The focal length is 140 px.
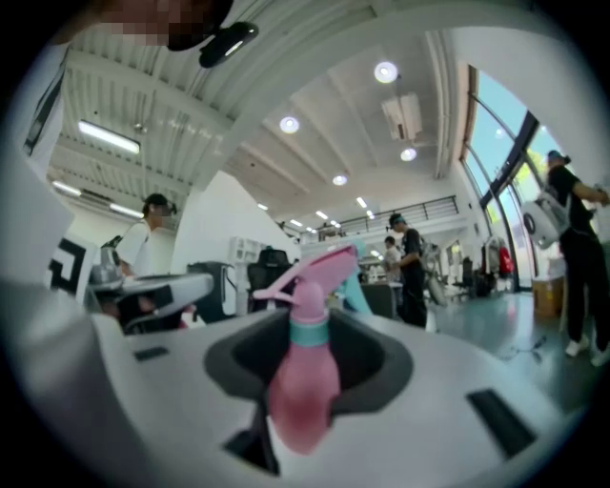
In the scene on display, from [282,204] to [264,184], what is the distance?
2160mm

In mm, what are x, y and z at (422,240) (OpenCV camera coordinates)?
(1321, 30, 1385)

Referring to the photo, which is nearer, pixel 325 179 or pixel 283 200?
pixel 325 179

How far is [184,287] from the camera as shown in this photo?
4.36 inches

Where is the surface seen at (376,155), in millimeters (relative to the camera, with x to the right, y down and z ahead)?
(3107, -3769, 5640)

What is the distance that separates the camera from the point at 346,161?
6274 mm

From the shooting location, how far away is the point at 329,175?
7.591 m

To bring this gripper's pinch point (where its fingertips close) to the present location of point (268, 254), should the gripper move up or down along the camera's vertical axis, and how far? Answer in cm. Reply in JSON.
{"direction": "down", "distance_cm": 12.2}

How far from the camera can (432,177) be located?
15.389ft

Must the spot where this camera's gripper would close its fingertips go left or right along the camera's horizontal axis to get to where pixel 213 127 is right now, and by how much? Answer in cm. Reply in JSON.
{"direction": "left", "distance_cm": 110.9}

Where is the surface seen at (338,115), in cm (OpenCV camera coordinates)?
(113.0, -450.4, 423.6)

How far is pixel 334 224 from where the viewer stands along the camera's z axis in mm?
7868

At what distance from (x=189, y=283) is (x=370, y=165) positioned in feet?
26.139

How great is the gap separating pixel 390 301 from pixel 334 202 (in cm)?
700.8

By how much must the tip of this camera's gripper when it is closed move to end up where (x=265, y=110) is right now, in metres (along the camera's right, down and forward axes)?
(-0.423, -1.344, 1.012)

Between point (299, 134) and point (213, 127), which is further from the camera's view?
point (299, 134)

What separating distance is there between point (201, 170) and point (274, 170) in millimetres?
5514

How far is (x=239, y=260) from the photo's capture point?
3.568 m

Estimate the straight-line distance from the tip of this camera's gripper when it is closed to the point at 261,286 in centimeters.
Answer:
141.0

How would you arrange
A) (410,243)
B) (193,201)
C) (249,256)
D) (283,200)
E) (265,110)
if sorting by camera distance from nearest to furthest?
1. (265,110)
2. (410,243)
3. (193,201)
4. (249,256)
5. (283,200)

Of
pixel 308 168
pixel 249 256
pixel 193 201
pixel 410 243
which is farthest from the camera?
pixel 308 168

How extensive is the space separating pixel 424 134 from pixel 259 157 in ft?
23.108

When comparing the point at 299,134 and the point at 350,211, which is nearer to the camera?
the point at 299,134

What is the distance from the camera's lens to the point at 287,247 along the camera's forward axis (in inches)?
215.83

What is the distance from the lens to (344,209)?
7.612 m

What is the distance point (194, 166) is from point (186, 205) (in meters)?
0.759

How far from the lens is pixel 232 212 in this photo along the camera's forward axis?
3.652 metres
